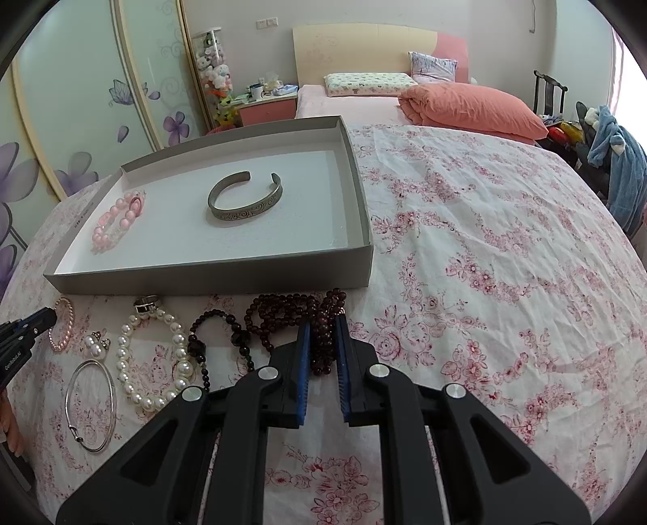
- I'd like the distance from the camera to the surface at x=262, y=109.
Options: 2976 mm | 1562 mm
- 1562 mm
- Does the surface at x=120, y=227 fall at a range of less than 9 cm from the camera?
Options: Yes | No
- No
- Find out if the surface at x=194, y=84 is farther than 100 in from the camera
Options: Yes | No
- No
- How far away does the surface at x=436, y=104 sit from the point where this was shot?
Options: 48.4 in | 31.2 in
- 31.2 in
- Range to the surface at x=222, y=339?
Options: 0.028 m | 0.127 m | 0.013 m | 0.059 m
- 0.127 m
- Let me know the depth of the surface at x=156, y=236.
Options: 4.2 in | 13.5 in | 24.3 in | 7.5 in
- 7.5 in
